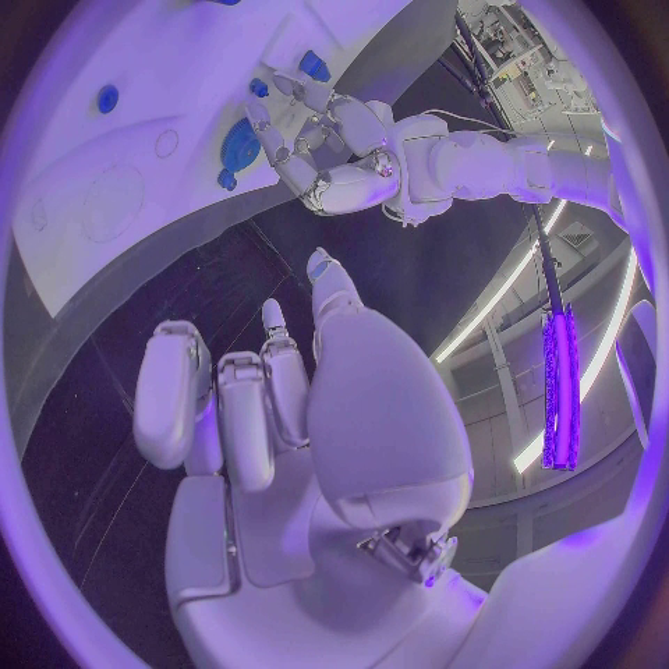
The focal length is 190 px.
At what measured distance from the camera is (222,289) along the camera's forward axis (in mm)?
707

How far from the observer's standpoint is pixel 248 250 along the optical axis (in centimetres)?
82.4

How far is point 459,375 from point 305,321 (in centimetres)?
269.8

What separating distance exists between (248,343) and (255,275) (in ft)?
0.883

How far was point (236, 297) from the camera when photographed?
29.36 inches

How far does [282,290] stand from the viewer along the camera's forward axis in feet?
3.023

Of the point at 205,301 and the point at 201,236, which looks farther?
the point at 205,301

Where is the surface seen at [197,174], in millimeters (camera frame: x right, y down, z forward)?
(-150, -146, 155)

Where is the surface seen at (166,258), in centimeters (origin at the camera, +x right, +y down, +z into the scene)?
(-22.8, -8.5, 19.9)

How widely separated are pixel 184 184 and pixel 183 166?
2.2 centimetres

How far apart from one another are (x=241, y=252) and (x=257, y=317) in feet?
0.858

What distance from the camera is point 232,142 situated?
0.503 feet

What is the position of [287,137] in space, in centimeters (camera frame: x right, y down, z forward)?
(-6.5, -25.4, 23.7)

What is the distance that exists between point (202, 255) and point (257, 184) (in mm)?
550

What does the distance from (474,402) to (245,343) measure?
283.3cm

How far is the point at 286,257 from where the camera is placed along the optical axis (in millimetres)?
937

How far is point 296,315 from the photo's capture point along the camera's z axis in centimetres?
95.1

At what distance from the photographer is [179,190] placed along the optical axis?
14.6 cm

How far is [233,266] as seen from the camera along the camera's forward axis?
0.757m

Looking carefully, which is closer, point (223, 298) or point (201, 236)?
point (201, 236)
